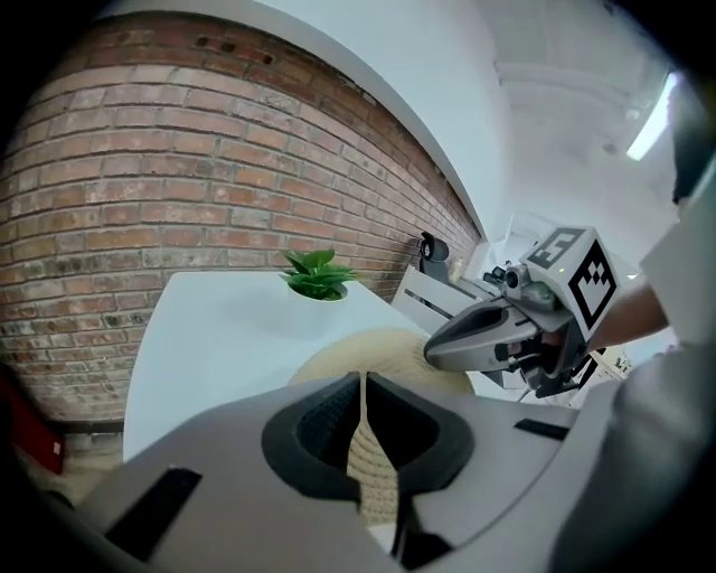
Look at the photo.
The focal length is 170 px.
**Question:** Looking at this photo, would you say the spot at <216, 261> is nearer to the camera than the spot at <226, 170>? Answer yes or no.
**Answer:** no

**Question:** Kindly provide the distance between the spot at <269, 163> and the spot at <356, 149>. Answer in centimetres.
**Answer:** 32.2 cm

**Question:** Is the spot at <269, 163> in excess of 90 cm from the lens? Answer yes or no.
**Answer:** no

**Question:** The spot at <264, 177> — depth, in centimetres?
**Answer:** 39.0 cm

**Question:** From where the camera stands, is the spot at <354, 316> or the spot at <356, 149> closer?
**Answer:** the spot at <354, 316>

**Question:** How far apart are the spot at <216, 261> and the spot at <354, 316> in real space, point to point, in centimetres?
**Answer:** 42.9 cm

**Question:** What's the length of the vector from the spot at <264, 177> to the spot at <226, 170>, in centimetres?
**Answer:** 10.6 cm

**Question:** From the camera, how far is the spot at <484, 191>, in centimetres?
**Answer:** 121.2 cm

